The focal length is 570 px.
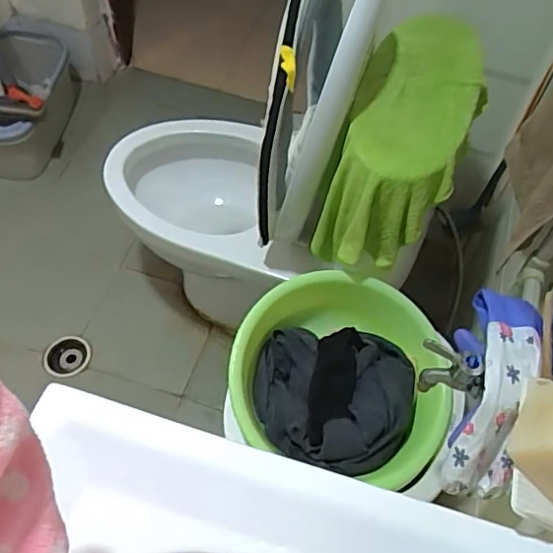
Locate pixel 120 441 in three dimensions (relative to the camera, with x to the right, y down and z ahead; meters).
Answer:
(-0.126, 0.133, 0.456)

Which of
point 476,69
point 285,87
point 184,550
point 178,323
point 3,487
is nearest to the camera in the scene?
point 3,487

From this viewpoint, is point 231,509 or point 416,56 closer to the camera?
point 231,509

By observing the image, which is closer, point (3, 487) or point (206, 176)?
point (3, 487)

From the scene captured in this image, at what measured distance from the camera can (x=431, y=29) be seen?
2.933 ft

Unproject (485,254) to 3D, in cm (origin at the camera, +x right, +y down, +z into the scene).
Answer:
(49.3, -5.1, 132.9)

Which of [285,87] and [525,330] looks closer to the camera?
[525,330]

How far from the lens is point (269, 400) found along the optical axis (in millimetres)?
867

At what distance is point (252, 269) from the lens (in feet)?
3.615

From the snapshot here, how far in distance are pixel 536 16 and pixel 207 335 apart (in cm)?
102.6

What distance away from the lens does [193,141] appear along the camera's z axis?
1.358 m

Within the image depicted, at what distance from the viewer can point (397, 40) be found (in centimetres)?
91.4

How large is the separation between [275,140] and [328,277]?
0.228 metres

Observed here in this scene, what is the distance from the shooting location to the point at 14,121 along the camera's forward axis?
157.9 cm

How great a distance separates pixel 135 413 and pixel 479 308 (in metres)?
0.405

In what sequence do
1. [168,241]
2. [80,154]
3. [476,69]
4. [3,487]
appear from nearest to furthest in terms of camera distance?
1. [3,487]
2. [476,69]
3. [168,241]
4. [80,154]

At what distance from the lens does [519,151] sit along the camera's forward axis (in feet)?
2.721

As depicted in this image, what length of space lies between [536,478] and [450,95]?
59.9 centimetres

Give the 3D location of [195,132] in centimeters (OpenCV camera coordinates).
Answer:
(-18.7, -33.3, 132.9)

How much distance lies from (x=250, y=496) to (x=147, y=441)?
0.311ft

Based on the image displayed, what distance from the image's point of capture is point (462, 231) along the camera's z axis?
1.342 m

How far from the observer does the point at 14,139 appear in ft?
5.269

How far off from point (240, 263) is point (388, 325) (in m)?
0.321
